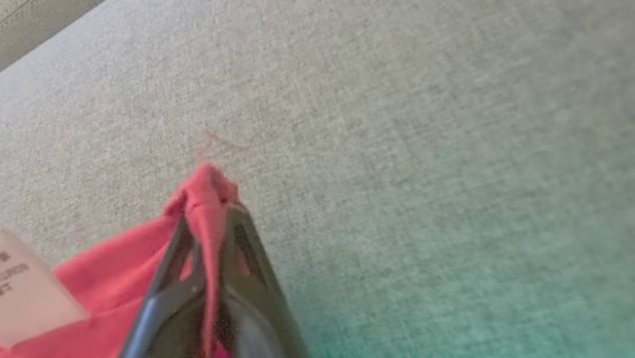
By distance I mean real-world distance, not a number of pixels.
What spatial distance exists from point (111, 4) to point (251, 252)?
0.719 ft

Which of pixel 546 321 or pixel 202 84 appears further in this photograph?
pixel 202 84

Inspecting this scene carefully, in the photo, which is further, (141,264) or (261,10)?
(261,10)

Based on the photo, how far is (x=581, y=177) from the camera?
0.106 metres

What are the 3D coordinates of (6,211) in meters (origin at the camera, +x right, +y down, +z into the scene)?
(-0.121, 0.013, 0.168)

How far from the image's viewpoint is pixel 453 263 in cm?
10.5

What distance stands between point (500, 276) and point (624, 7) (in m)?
0.069

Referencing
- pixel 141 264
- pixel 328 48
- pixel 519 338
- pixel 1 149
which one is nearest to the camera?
pixel 519 338

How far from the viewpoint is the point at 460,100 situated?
0.405 ft

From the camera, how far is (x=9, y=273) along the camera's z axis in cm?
9.5

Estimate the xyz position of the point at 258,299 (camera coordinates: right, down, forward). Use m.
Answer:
(-0.009, 0.019, 0.074)

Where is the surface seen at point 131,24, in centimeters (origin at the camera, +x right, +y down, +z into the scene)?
(-8.5, -7.2, 21.1)

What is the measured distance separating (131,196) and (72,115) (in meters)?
0.067

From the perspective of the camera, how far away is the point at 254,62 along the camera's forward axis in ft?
0.513

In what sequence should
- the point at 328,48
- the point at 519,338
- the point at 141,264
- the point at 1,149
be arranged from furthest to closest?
the point at 1,149 > the point at 328,48 > the point at 141,264 > the point at 519,338

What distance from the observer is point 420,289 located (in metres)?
0.105

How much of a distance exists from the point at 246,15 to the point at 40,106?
4.32 inches

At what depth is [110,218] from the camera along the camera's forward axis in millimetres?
144

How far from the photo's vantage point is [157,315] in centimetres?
6.9

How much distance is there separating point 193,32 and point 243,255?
0.406ft

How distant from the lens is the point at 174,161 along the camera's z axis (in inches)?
5.75

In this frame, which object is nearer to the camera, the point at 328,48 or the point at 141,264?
the point at 141,264

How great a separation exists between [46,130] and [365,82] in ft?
0.451
